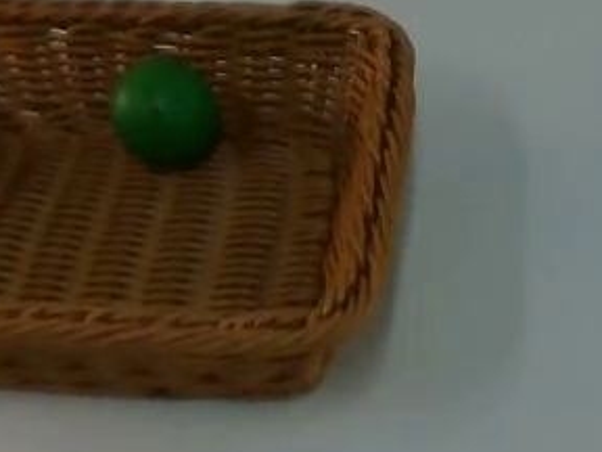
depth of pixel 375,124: 486 millimeters
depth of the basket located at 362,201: 455 millimeters
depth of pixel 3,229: 535 millimeters
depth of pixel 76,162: 561 millimeters
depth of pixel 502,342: 485 millimeters
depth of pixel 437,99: 588 millimeters
